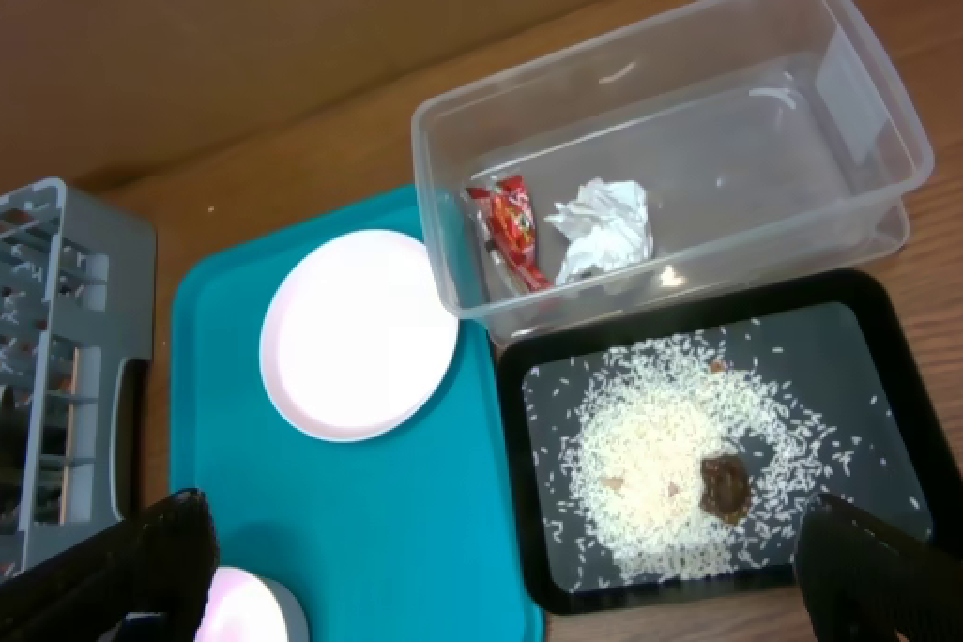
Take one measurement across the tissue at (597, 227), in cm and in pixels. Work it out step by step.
Real size ≈ 6.4 cm
Opposite edges: (563, 234), (646, 219)
Size in the image = √((646 − 563)² + (234 − 219)²) = 84 px
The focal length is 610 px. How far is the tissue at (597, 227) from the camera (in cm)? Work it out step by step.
Depth = focal length × real size ÷ size in the image = 610 × 6.4 ÷ 84 = 46.5 cm
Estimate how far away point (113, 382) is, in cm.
55.2
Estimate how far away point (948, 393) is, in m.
0.396
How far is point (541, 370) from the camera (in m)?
0.480
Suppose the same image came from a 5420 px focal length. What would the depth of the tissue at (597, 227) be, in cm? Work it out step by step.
Depth = focal length × real size ÷ size in the image = 5420 × 6.4 ÷ 84 = 413.0 cm
